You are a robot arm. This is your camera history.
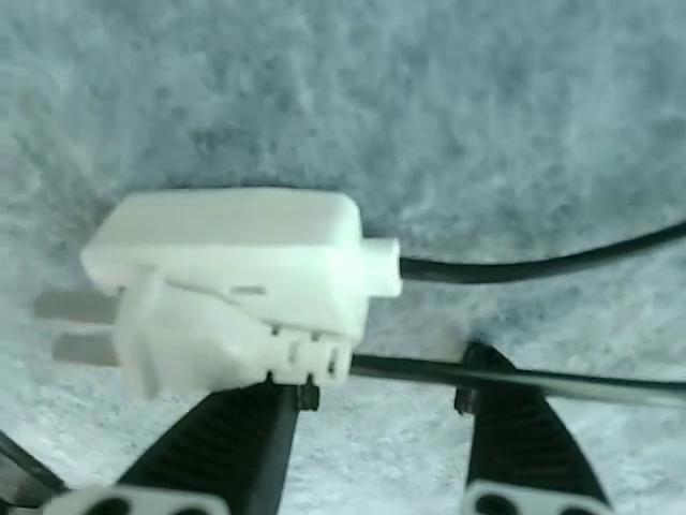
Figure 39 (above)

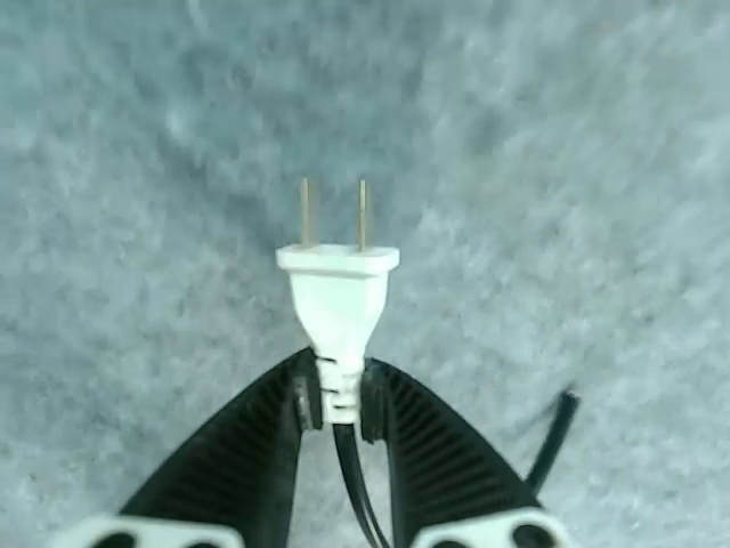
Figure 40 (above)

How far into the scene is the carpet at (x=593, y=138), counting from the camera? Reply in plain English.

Along the camera's viewing axis, the carpet at (x=593, y=138) is 0.126 m out.

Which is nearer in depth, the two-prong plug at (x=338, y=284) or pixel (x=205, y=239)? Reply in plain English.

Looking at the two-prong plug at (x=338, y=284) and pixel (x=205, y=239), what sits nearer the lens is the two-prong plug at (x=338, y=284).

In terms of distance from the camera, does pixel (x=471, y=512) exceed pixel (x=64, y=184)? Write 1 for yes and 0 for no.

0

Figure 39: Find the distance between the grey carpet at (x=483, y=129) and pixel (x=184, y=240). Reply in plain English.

The grey carpet at (x=483, y=129) and pixel (x=184, y=240) are 0.061 m apart.

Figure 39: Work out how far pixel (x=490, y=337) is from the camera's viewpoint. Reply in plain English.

The camera is separated from pixel (x=490, y=337) by 0.126 m.

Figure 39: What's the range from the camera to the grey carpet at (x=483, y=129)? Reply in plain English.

Measured from the camera, the grey carpet at (x=483, y=129) is 0.087 m away.

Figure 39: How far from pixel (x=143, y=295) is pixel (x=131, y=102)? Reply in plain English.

Pixel (x=131, y=102) and pixel (x=143, y=295) sit about 0.038 m from each other.

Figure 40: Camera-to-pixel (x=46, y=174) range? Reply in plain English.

The estimated depth of pixel (x=46, y=174) from the camera is 0.129 m.

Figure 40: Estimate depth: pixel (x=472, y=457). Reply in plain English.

In camera coordinates, pixel (x=472, y=457) has a depth of 0.091 m.

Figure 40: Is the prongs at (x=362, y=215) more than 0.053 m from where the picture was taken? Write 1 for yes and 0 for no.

1

